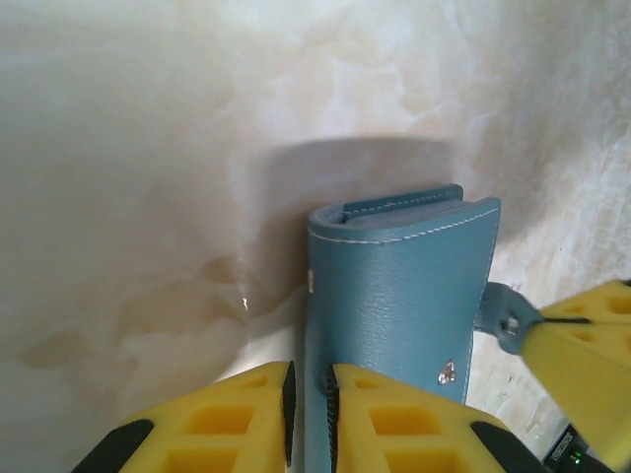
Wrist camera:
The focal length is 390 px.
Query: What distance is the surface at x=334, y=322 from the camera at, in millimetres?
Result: 90 mm
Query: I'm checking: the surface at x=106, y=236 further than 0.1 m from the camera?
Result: Nope
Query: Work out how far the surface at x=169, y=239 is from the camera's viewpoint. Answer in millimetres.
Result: 80 mm
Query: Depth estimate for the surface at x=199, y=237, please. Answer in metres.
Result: 0.084 m
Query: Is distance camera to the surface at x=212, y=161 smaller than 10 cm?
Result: Yep
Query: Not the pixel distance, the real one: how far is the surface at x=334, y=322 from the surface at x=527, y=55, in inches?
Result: 5.7 in
